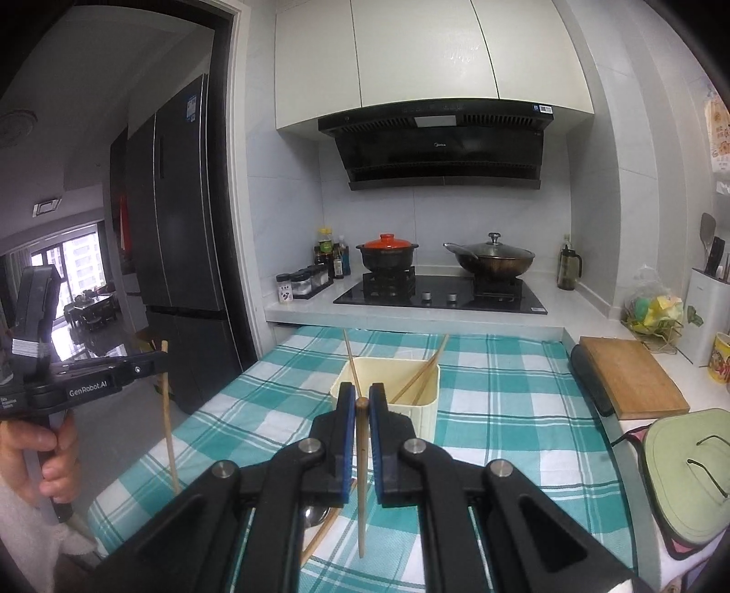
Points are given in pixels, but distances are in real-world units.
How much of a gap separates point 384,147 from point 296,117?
0.39 m

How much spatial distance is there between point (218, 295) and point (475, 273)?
0.99m

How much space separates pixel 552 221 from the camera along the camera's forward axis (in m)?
1.03

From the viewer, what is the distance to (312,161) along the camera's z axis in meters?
1.25

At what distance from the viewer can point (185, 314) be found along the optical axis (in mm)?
1168

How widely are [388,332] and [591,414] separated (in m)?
0.63

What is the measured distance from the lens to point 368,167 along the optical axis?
3.670 feet

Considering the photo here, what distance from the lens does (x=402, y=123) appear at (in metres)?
0.88

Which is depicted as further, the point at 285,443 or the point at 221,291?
the point at 221,291

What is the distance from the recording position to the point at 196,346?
1.20 meters

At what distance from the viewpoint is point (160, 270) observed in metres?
1.14

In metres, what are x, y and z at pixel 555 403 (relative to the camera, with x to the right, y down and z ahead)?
(0.412, 0.185, 0.466)

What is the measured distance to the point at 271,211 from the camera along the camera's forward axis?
1013 millimetres

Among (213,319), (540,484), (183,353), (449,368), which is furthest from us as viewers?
(183,353)

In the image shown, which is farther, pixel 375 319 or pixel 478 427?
pixel 375 319

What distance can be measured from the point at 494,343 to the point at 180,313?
1346mm

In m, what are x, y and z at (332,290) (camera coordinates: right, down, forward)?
(-0.118, -0.108, 1.188)
